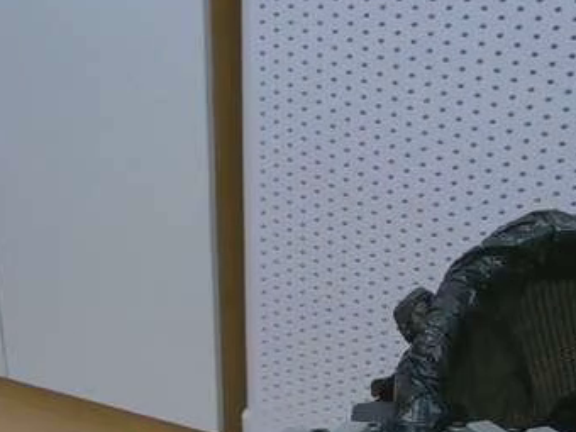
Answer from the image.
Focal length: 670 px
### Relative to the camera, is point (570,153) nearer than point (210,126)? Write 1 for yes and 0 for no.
1

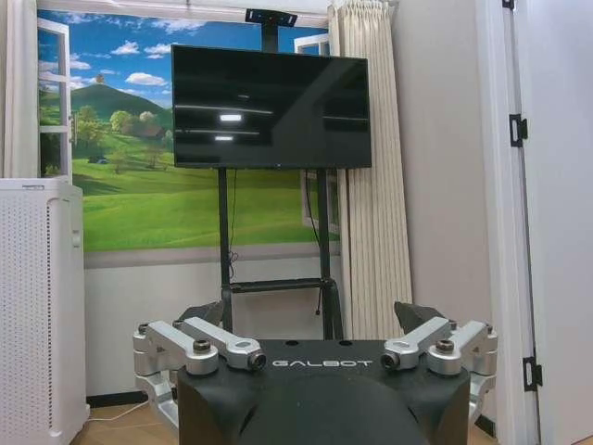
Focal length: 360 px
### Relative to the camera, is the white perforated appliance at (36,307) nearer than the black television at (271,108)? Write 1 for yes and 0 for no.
1

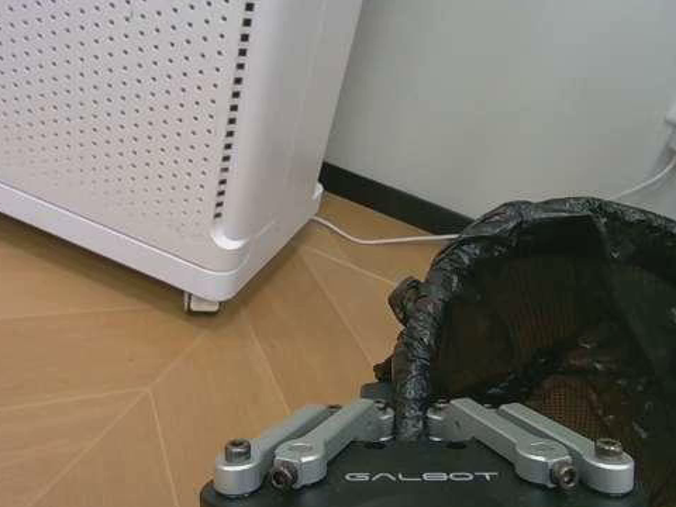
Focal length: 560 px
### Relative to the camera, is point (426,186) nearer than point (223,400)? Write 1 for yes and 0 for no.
0

